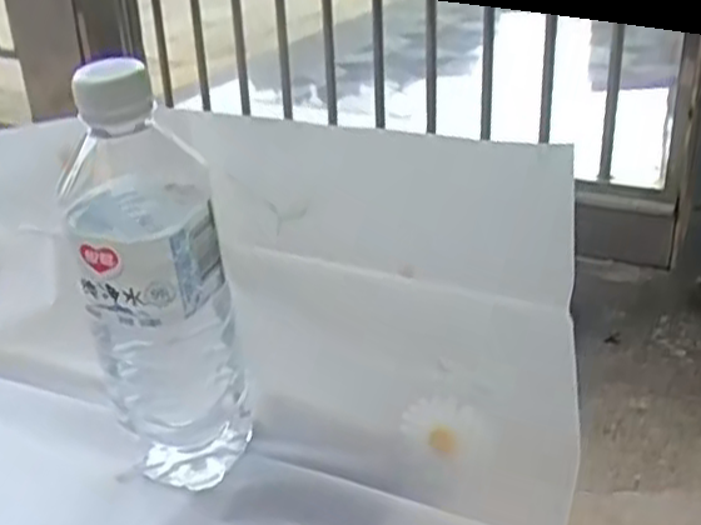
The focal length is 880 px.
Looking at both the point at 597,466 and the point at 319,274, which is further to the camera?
the point at 597,466

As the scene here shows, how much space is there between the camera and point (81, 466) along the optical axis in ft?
1.49

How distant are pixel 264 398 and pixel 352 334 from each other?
3.01 inches

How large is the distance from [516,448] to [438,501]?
4.4 cm

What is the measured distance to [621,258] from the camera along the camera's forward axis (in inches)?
69.02

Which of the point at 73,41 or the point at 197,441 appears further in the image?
the point at 73,41

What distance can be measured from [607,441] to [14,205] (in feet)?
3.29

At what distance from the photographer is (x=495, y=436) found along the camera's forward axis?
41.0cm

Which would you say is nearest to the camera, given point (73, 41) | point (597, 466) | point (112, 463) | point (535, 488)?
point (535, 488)

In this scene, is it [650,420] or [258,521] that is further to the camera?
[650,420]

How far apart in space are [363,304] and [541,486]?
0.373 feet

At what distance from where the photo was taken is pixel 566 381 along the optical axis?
373 mm

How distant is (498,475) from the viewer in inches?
15.94

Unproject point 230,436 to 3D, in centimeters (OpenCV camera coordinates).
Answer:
(-6.4, 9.4, 46.9)

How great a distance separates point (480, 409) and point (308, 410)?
98mm

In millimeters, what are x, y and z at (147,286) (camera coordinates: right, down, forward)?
(-89, 11, 378)

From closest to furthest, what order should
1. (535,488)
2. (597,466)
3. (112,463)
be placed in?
(535,488)
(112,463)
(597,466)

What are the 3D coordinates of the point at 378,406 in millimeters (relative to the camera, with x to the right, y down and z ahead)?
(14, 72, 439)

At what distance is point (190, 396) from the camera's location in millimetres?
464

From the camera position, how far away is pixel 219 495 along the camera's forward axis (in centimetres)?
43.3

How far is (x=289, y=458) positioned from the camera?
0.45m

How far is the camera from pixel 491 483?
0.41 meters

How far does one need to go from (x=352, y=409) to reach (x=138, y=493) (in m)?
0.12
